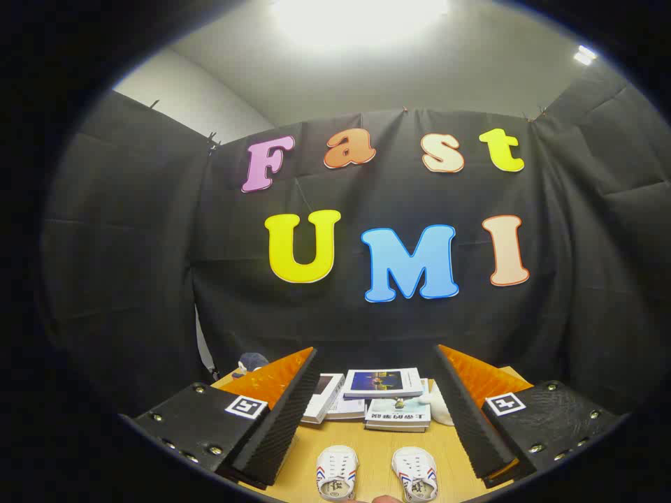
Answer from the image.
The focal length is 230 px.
Prompt: Distance from pixel (263, 227) to pixel (346, 335)? [cm] Number only.
Response: 65.5

Prompt: How far is pixel (525, 160) from me, looking through this camera? [cm] Number only.
Response: 65.9

Prompt: Next: depth of pixel (226, 145) minus depth of pixel (346, 335). [cm] Number only.
Response: 39.3

Prompt: Do you think pixel (509, 274) or pixel (418, 148) is closer to the camera?
Response: pixel (509, 274)

Prompt: Are the camera and pixel (494, 346) separated by more than 200 cm? True or false?
Response: False.

Prompt: What distance separates pixel (263, 227) from the camera? [cm] Number only.
Response: 103.2

Prompt: Quick check: how far is pixel (418, 148) from pixel (226, 145)? [cm] Number only.
Response: 119.5

